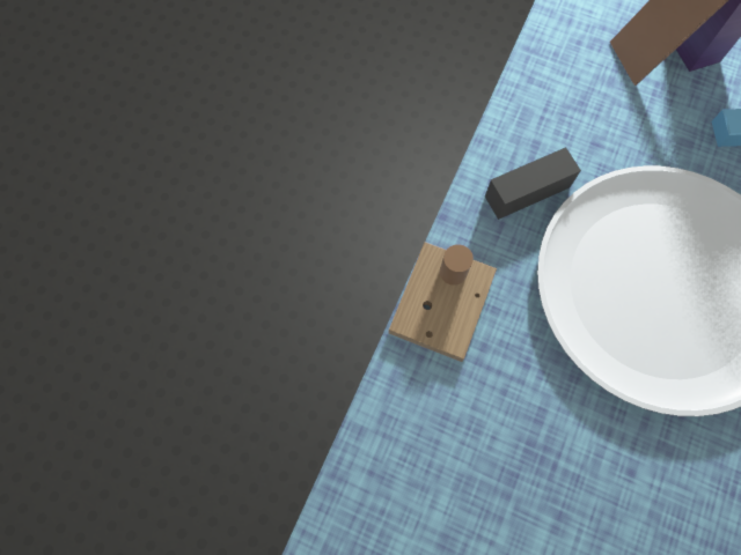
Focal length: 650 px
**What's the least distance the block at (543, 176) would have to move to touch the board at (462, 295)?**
approximately 0.05 m

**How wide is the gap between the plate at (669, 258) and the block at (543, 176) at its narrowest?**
approximately 0.01 m

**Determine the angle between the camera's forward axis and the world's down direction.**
approximately 19 deg

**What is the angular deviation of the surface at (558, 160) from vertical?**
approximately 90 deg

